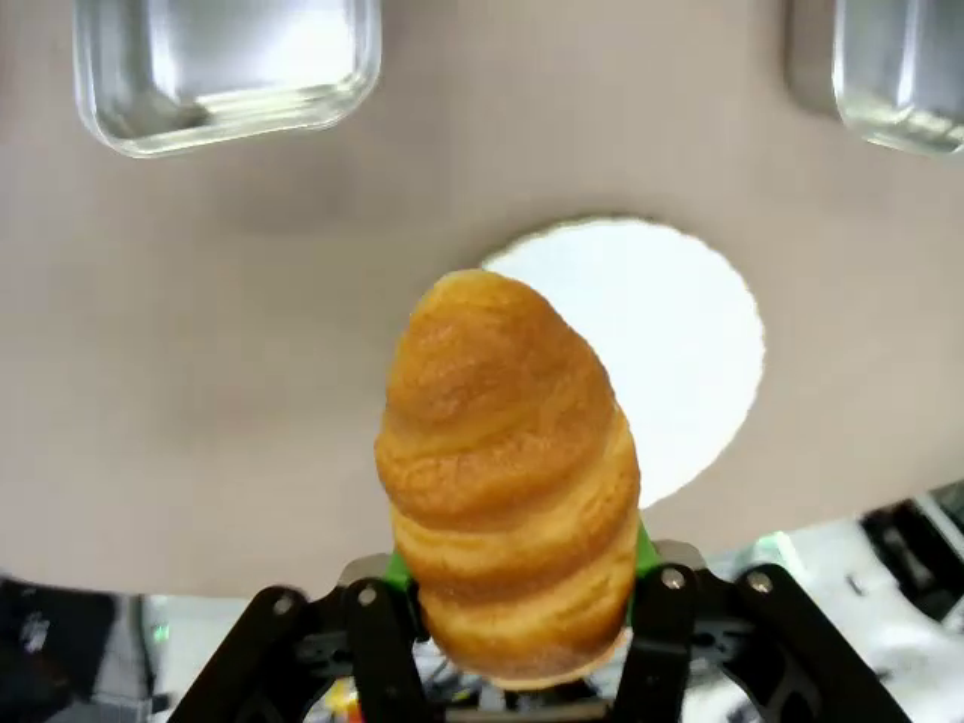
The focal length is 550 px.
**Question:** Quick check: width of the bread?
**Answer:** 4.9cm.

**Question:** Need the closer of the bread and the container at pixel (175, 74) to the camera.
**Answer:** The bread.

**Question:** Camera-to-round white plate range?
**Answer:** 30.2cm.

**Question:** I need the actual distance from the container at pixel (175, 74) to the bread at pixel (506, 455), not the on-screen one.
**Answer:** 24.2cm.

